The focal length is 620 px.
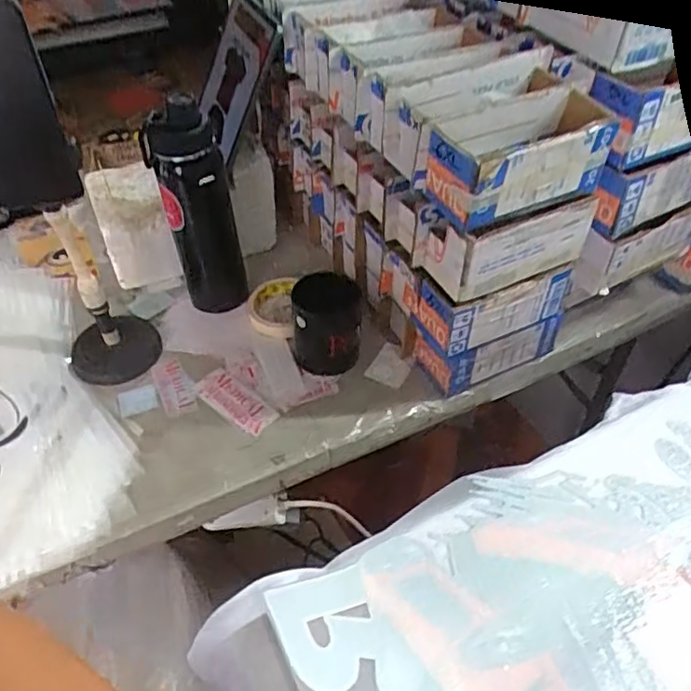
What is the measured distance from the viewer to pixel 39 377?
76.5 centimetres

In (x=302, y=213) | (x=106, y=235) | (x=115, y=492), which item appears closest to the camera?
(x=115, y=492)

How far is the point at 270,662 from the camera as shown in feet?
1.364

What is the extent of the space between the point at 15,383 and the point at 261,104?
1.553ft

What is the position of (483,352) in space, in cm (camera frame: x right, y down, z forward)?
(15.2, 0.8, 68.6)

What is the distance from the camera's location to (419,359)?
2.505ft

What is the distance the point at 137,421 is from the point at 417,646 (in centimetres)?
45.2

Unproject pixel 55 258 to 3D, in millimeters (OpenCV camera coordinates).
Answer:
(-432, -130, 926)

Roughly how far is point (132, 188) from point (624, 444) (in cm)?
69.6

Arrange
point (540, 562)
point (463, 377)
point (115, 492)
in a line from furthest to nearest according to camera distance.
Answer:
1. point (463, 377)
2. point (115, 492)
3. point (540, 562)

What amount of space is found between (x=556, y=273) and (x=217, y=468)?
40.9cm

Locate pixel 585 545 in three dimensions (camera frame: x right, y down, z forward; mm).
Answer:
(176, 147, 456)

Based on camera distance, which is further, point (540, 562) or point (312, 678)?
point (540, 562)

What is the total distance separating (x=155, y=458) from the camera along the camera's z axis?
68.4cm

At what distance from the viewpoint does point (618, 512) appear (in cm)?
47.6

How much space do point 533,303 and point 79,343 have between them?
56.3 centimetres

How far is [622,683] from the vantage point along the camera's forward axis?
391mm

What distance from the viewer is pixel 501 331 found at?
664 millimetres

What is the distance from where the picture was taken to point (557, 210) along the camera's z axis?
57.0 centimetres

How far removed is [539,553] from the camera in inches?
17.84

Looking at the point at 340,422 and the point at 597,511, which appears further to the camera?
the point at 340,422

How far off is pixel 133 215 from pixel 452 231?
44.5 cm
